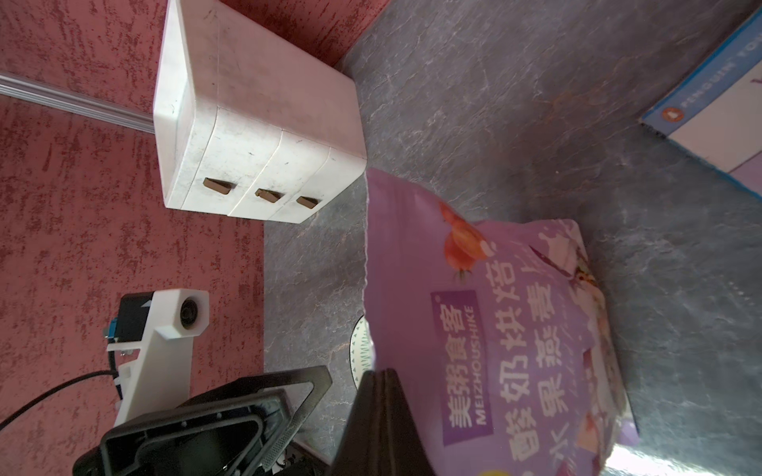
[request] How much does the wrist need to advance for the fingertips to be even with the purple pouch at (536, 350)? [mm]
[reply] 31mm
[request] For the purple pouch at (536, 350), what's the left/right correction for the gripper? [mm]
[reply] 77mm right
